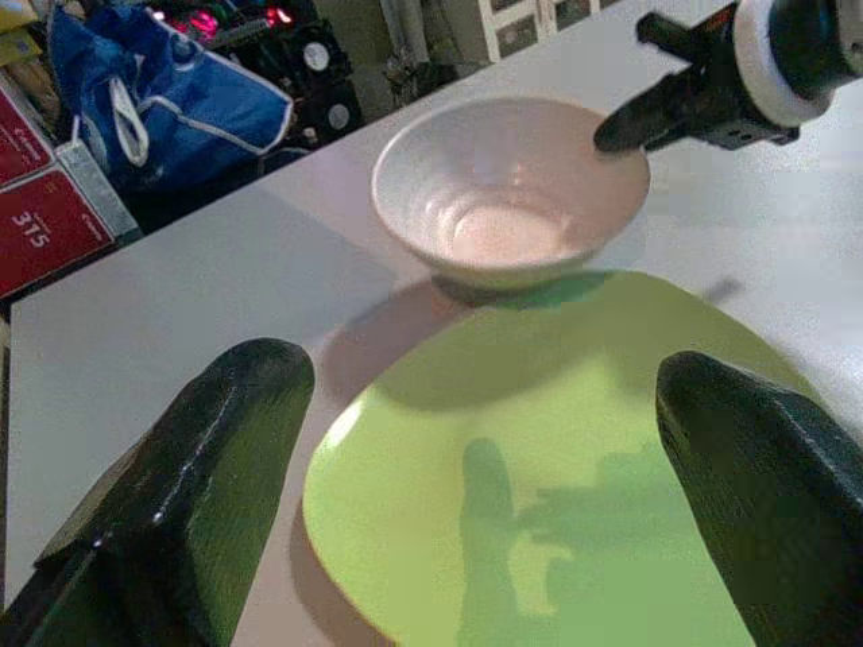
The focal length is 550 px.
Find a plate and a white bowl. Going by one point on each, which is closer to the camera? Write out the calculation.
Plate: at (492, 499), depth ≈ 24.0 cm
White bowl: at (499, 189), depth ≈ 39.7 cm
Comparison: 24.0 < 39.7
Closer: plate
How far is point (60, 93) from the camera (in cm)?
73.6
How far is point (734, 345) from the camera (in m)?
0.268
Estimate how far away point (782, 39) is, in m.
0.237
